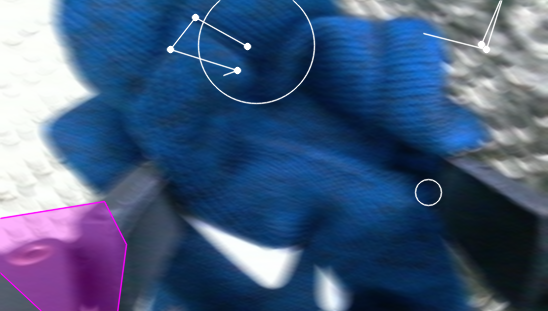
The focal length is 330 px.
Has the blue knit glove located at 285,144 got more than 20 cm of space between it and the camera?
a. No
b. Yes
a. No
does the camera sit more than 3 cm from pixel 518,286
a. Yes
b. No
a. Yes
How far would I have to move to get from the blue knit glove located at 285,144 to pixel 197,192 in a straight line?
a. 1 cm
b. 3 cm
b. 3 cm
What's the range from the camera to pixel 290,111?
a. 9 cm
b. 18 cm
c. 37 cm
a. 9 cm
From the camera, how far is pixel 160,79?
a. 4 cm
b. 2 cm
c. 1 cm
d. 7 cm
d. 7 cm
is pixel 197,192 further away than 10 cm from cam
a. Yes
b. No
b. No
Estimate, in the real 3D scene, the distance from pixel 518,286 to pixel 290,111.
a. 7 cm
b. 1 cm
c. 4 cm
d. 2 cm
a. 7 cm
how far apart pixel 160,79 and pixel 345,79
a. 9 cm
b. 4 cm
b. 4 cm
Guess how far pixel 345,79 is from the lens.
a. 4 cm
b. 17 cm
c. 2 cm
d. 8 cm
d. 8 cm
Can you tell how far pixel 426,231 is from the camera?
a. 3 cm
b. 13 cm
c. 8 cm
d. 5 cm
c. 8 cm
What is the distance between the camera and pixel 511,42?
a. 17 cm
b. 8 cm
b. 8 cm
